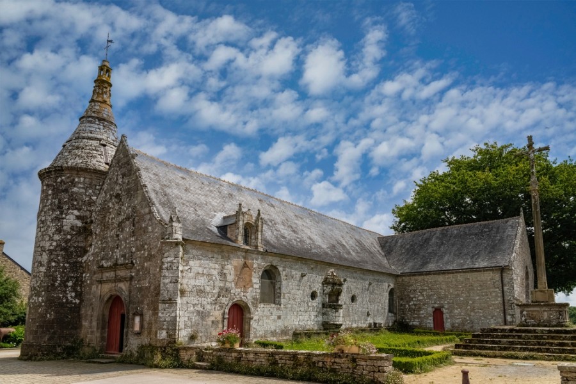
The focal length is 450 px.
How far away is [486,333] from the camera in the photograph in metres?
18.3

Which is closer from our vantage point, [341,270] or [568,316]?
[568,316]

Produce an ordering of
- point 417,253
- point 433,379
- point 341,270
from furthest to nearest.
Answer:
point 417,253 > point 341,270 > point 433,379

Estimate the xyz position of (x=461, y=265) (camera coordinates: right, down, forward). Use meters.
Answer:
(9.78, 4.14, 25.56)

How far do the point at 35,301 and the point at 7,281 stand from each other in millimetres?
9410

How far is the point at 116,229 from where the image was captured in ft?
59.5

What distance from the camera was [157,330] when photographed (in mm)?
15055

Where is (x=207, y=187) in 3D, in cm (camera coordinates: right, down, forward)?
(-371, -19, 2092)

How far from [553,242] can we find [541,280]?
1586 centimetres

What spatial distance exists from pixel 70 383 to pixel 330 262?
44.0ft

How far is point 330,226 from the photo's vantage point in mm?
28062

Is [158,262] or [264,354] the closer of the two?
[264,354]

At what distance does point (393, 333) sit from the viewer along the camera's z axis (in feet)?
82.3

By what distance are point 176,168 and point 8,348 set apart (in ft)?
46.1

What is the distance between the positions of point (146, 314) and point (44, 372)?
11.2 ft

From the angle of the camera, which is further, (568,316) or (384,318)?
(384,318)

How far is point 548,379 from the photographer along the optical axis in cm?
1147

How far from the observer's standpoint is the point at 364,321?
2428cm

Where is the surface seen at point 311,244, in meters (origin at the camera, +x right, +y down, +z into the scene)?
(1.19, 2.70, 23.09)

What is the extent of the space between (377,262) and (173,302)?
16109 mm

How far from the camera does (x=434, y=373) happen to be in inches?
501

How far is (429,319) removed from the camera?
26266mm

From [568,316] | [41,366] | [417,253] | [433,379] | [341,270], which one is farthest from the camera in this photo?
[417,253]
